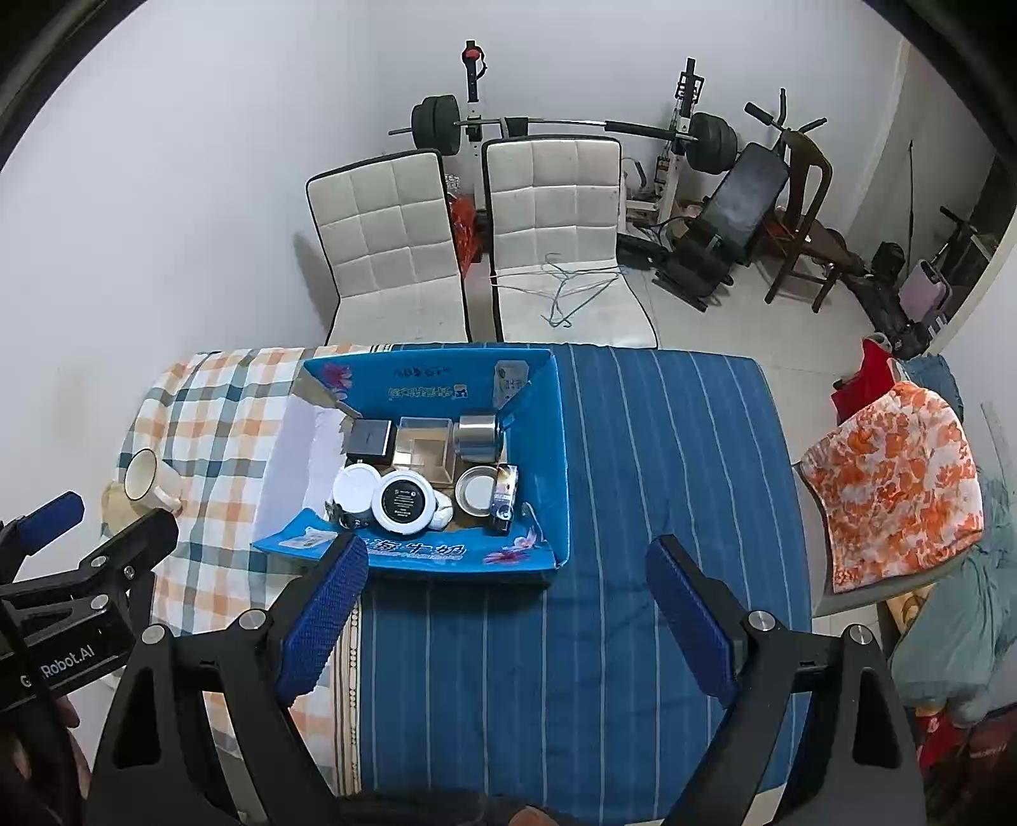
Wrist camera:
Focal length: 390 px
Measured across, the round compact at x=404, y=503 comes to 7.2 cm.
